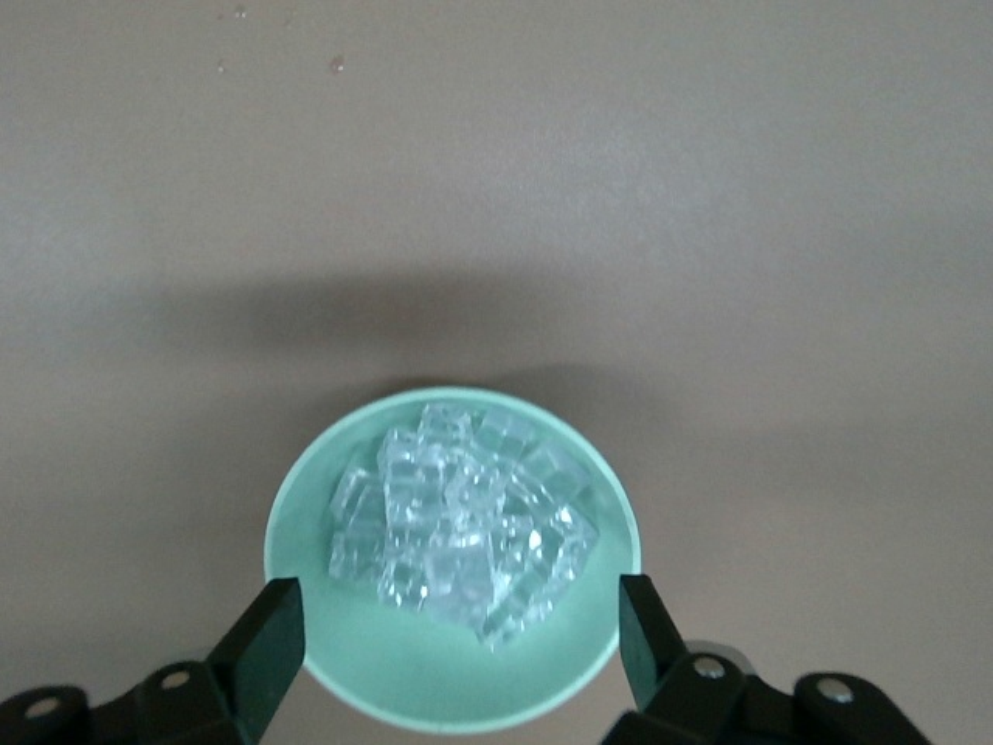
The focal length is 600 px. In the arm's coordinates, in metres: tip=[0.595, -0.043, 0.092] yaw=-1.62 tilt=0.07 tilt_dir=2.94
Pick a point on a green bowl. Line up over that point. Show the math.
Green bowl: pixel (452, 683)
Where the gripper would land: (472, 490)
Gap right in the picture ≈ -0.010 m
Gap up in the picture ≈ -0.081 m
Picture right, in the arm's axes = (cos(yaw), sin(yaw)) = (cos(-1.62), sin(-1.62)) = (-0.049, -0.999)
Picture up, in the arm's axes = (-sin(yaw), cos(yaw)) = (0.999, -0.049)
Move = gap right × picture right + gap up × picture up = -0.010 × (-0.049, -0.999) + (-0.081) × (0.999, -0.049) = (-0.080, 0.014) m
New position = tip + move = (0.595, -0.043) + (-0.080, 0.014) = (0.515, -0.029) m
Length of the move = √((-0.080)² + 0.014²) = 0.081 m
Lined up before moving (within 0.02 m)? 0.081 ≥ 0.02, so no
